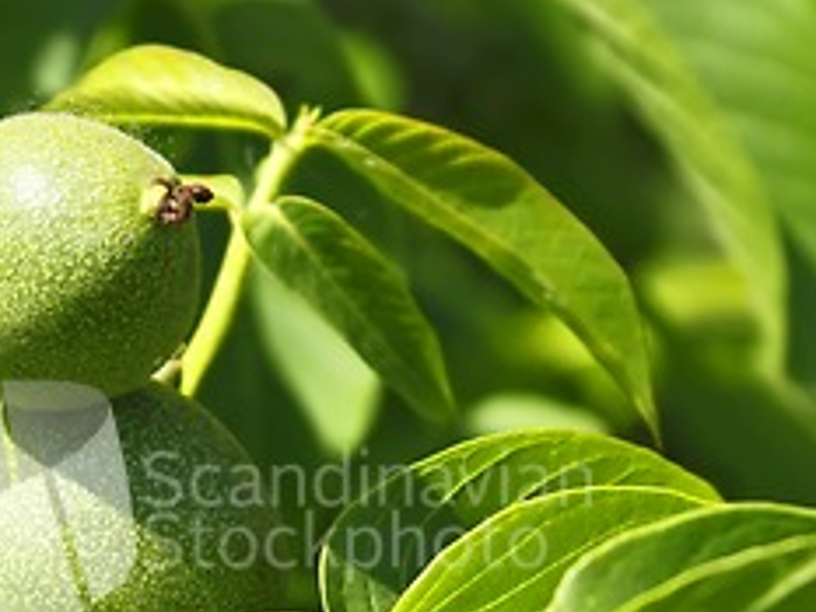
Tell me the distance from the viewpoint to the stem @ [239, 260].
(A) 20.4 in (B) 43.3 in
A
